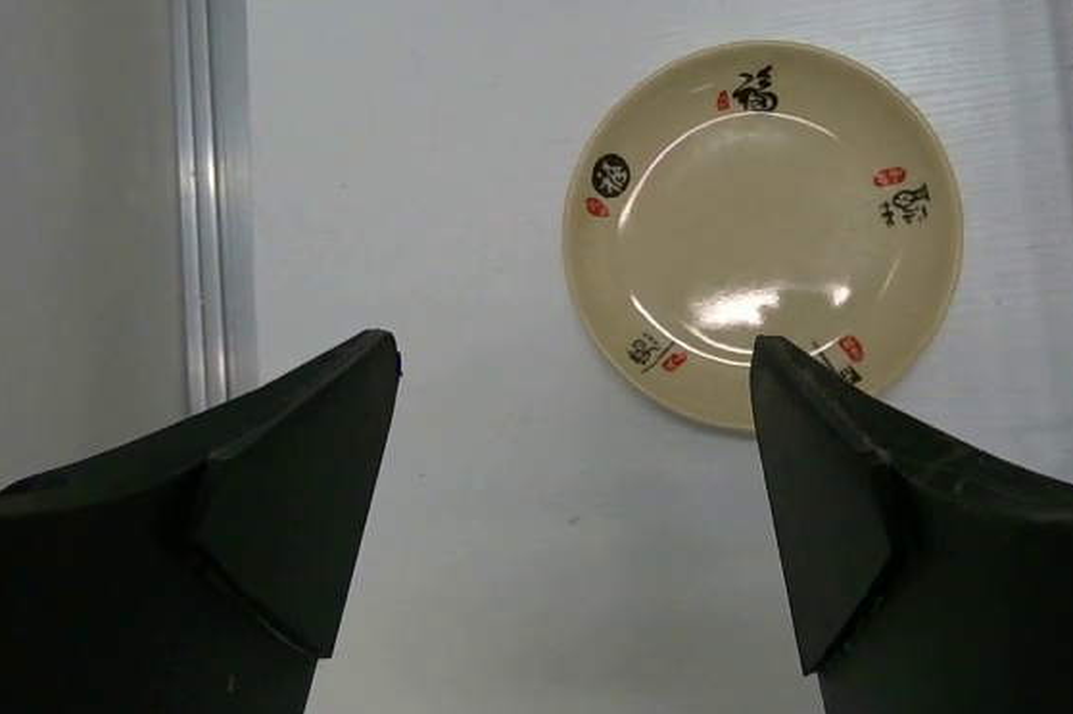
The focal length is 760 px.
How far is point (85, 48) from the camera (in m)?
0.391
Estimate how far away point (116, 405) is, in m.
0.389
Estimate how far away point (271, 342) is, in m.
0.363
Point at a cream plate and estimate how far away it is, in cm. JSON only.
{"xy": [764, 260], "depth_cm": 30.2}
